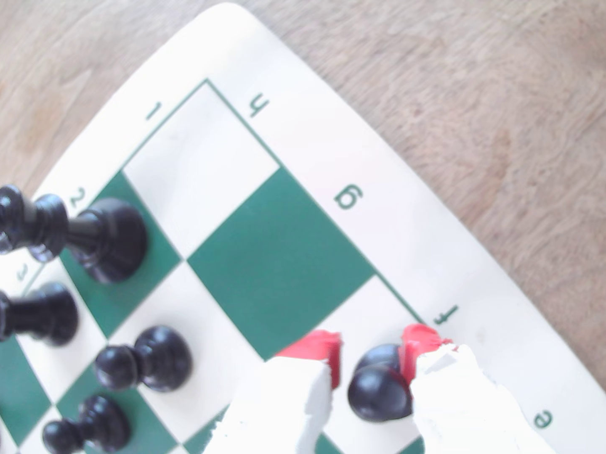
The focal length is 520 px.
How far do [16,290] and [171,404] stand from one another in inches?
2.98

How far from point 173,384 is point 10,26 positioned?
7.26 inches

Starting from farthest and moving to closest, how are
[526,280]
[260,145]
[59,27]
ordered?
[59,27], [260,145], [526,280]

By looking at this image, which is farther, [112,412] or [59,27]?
[59,27]

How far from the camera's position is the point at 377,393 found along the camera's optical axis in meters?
0.104

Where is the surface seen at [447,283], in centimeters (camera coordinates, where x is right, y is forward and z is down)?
(3.4, 12.0, 1.3)

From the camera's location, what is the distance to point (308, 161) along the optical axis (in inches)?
5.26

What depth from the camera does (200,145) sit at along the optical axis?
0.143 meters

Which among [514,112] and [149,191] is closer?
[514,112]

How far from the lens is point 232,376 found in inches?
5.15

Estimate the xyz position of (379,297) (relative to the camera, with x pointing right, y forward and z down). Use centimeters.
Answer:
(1.8, 12.4, 1.7)

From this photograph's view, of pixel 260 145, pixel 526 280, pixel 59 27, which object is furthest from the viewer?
pixel 59 27

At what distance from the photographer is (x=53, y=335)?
5.51 inches

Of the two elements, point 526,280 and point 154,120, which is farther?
point 154,120

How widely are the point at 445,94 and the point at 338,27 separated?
0.037m

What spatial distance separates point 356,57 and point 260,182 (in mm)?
43

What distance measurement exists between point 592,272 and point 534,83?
5.2 cm

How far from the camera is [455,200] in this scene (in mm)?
124

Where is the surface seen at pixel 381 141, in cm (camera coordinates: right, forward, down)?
(2.0, 12.9, -2.2)

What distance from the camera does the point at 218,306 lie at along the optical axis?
13.4 centimetres

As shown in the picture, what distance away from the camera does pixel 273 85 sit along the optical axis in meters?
0.140

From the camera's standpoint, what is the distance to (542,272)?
0.116 m
